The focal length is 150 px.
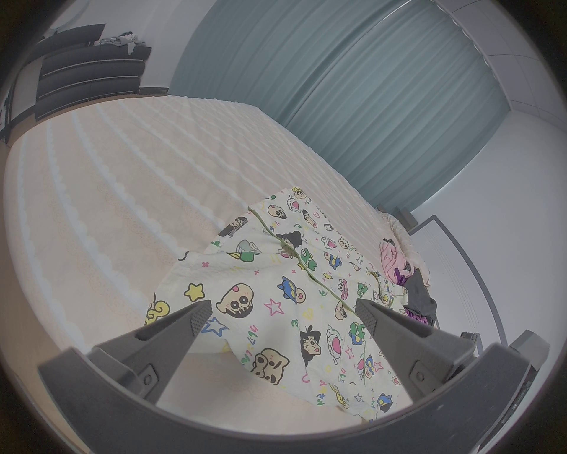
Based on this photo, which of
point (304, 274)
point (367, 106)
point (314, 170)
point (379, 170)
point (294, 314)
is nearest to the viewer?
point (294, 314)

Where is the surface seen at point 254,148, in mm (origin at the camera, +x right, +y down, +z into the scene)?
(-97, -263, 476)

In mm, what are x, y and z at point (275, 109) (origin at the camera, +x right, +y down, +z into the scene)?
(-68, -1115, 1235)

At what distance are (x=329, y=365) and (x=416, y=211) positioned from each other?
79.62 inches

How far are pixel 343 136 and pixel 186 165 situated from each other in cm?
145.9

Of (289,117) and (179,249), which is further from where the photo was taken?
(289,117)

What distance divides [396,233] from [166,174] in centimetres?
145.1

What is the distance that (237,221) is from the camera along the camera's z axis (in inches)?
9.80

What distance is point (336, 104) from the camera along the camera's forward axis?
110.8 cm

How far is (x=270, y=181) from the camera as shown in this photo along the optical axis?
1.321 feet

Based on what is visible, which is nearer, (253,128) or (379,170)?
(253,128)

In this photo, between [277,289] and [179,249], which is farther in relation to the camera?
[277,289]

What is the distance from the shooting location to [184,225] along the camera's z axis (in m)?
0.19

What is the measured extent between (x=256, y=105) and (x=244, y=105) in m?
0.49

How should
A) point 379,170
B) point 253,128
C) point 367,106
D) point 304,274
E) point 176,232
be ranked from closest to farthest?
point 176,232 < point 304,274 < point 253,128 < point 367,106 < point 379,170

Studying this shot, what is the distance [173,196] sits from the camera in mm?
201

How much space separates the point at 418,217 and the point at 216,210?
2003 mm

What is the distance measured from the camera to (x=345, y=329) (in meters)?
0.24

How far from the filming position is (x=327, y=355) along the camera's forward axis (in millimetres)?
187

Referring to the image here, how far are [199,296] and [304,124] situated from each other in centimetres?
156.7

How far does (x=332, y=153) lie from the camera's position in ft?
4.54

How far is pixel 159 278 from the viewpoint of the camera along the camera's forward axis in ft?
0.44

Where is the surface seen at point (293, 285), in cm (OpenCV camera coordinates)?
(1.6, 9.4, 23.6)
